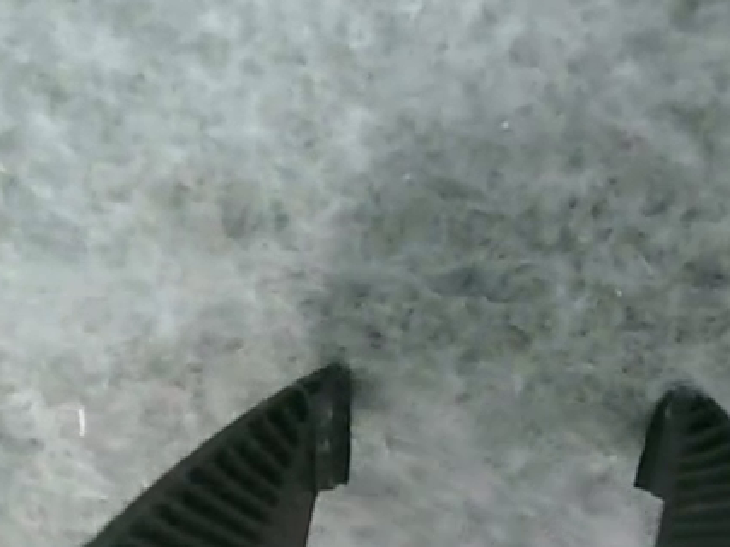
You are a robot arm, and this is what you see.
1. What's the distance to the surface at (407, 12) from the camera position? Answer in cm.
9.9 cm or so.
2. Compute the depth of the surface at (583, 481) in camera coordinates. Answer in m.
0.125 m.
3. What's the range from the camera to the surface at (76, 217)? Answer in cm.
Depth: 11.2 cm.
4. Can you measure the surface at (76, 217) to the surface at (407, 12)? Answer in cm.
Close to 5.4 cm.
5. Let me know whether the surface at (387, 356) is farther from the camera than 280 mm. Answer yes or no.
no
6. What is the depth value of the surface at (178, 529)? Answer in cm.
About 8.5 cm from the camera.
